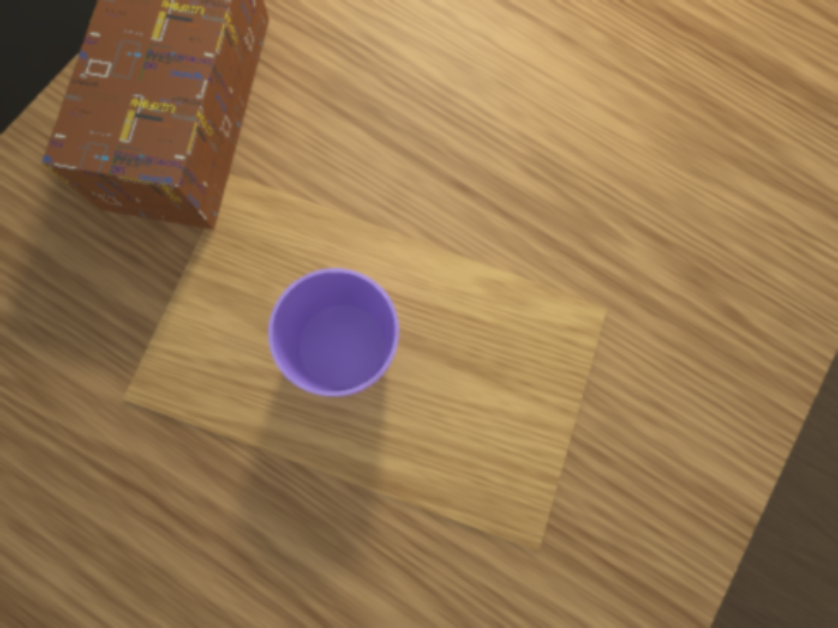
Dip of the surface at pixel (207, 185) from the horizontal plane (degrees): 90 degrees
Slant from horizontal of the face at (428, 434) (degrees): 0 degrees
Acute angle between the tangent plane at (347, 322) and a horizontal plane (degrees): 0 degrees
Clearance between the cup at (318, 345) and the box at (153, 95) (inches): 4.3 inches
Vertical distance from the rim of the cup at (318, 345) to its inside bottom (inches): 2.8 inches
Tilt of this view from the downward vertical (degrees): 13 degrees
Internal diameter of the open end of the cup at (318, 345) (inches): 3.4 inches
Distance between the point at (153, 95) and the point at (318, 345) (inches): 9.0 inches
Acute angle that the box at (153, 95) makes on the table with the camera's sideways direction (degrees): 81 degrees
